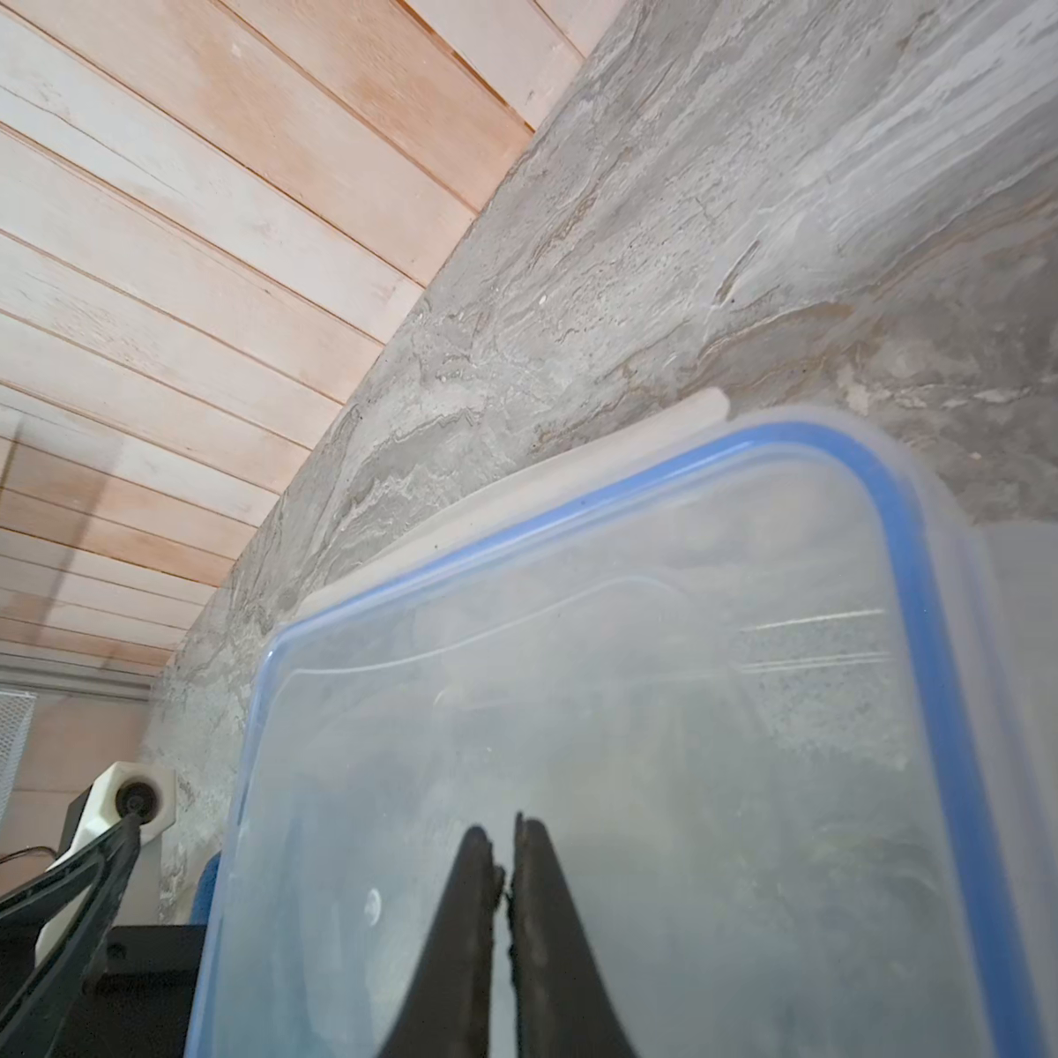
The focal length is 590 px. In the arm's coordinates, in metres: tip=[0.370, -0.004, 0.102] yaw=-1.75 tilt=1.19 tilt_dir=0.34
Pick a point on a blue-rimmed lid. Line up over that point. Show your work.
Blue-rimmed lid: at (758, 923)
Where the gripper would land: (811, 858)
Offset right in the picture: about -0.018 m
Offset up in the picture: about -0.014 m
Picture right, in the arm's axes = (cos(yaw), sin(yaw)) = (cos(-1.75), sin(-1.75)) = (-0.178, -0.984)
Picture up, in the arm's axes = (-sin(yaw), cos(yaw)) = (0.984, -0.178)
Move = offset right * picture right + offset up * picture up = -0.018 * (-0.178, -0.984) + (-0.014) * (0.984, -0.178) = (-0.011, 0.020) m
New position = tip + move = (0.370, -0.004) + (-0.011, 0.020) = (0.359, 0.016) m
Length of the move = sqrt((-0.011)^2 + 0.020^2) = 0.023 m
Lined up before moving (within 0.02 m)? 0.023 >= 0.02, so no
